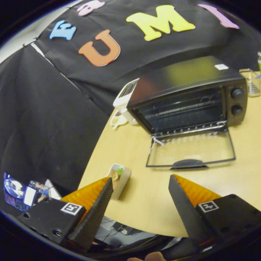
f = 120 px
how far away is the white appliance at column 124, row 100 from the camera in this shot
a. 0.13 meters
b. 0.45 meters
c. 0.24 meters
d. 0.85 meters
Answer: b
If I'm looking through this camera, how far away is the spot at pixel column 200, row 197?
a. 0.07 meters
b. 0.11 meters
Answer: a
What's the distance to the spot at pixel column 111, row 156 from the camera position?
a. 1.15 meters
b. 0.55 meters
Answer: b
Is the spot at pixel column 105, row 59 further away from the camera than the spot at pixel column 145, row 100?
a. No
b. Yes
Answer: b
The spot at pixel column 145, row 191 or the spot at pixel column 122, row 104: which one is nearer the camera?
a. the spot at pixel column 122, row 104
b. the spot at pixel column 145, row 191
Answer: b
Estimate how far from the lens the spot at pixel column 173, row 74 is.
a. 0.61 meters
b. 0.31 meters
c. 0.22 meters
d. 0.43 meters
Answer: b
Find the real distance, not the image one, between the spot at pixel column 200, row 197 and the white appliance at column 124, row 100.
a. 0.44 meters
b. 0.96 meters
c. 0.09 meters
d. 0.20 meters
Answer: a
